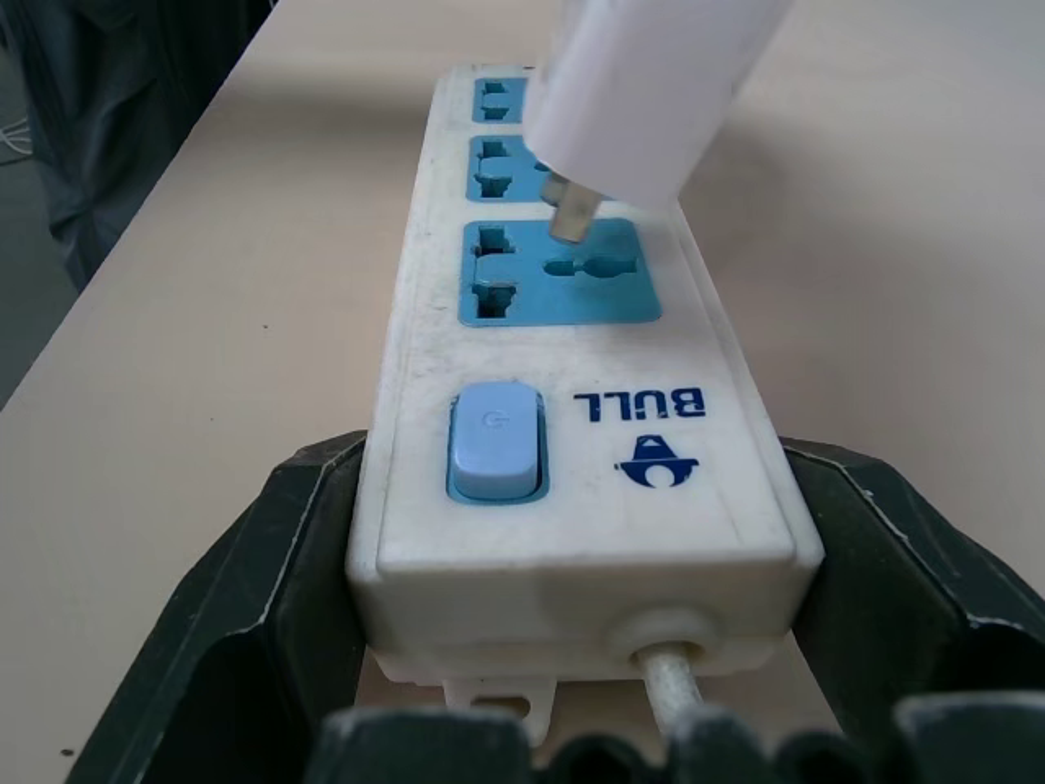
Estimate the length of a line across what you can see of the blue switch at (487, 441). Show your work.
Actual size ≈ 1.0 cm
Opposite edges: (451, 441), (538, 441)
Size in pixels = 538 - 451 = 87 px
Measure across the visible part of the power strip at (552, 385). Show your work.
Actual size ≈ 5.5 cm
Opposite edges: (366, 449), (730, 326)
Size in pixels = sqrt((730 - 366)^2 + (449 - 326)^2) = 384 px
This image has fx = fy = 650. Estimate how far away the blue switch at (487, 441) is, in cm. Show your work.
Distance from the camera = focal length * actual size / size in pixels = 650 * 1.0 / 87 = 7.5 cm
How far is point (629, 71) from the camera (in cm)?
7.0
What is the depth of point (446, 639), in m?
0.077
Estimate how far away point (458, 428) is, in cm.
7.8
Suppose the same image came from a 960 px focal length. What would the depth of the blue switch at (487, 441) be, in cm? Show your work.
Distance from the camera = focal length * actual size / size in pixels = 960 * 1.0 / 87 = 11.0 cm
